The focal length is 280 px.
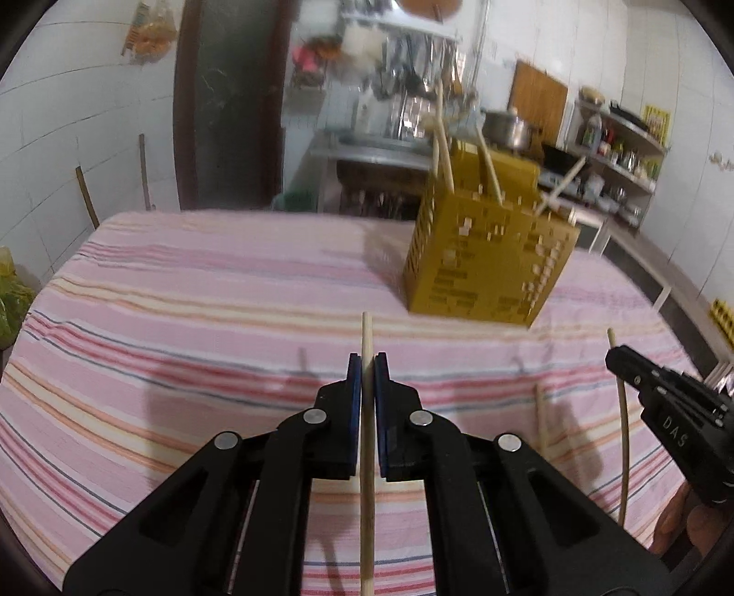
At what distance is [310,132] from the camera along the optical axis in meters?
1.249

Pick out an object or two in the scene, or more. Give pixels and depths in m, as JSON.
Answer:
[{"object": "yellow perforated utensil holder", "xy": [488, 262], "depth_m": 0.239}, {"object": "wooden chopstick", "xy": [368, 335], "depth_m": 0.133}, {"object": "pink striped tablecloth", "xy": [205, 294], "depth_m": 0.244}]

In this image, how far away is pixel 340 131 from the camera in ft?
3.967

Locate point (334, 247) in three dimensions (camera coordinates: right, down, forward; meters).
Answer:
(-0.040, -0.062, 0.342)

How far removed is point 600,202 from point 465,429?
1883 millimetres

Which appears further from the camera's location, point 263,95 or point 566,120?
point 566,120

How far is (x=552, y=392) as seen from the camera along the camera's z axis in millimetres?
214

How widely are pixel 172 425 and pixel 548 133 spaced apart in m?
2.037

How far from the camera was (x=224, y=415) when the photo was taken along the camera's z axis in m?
0.164

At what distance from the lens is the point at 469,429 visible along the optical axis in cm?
18.5

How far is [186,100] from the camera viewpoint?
1.001 m

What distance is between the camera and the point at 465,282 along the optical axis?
0.254 m

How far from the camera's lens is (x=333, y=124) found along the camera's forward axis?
1233 mm

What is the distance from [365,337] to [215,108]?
159.2 cm

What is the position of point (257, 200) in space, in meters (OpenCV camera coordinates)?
(-0.621, -0.552, 1.472)

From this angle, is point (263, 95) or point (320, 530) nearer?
point (320, 530)

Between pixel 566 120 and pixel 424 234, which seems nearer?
pixel 424 234

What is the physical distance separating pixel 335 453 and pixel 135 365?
20.7 centimetres
